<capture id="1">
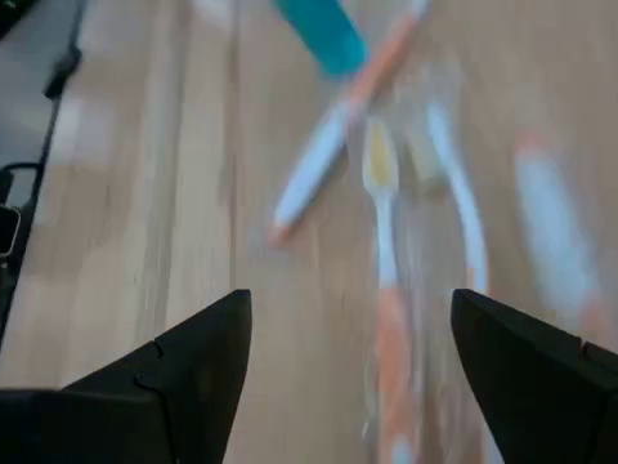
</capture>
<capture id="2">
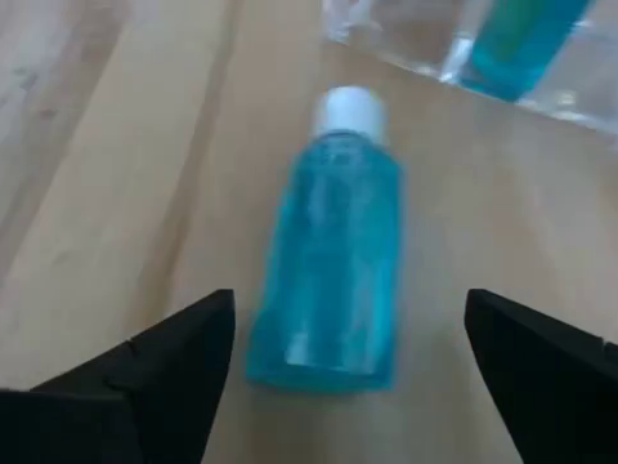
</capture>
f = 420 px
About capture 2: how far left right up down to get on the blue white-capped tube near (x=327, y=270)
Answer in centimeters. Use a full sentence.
Aiming the tool tip at the blue white-capped tube near (x=327, y=270) without moving forward requires 0.6 cm to the left and 1.4 cm up.
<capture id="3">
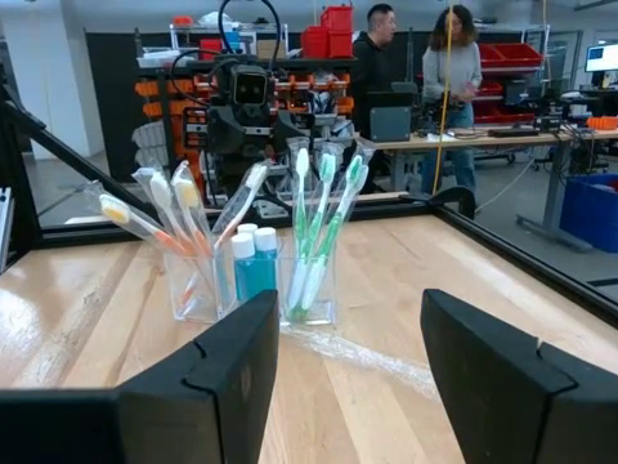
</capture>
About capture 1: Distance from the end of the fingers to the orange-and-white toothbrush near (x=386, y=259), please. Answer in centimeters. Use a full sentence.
From the fingertips, the distance to the orange-and-white toothbrush near (x=386, y=259) comes to 4.6 cm.
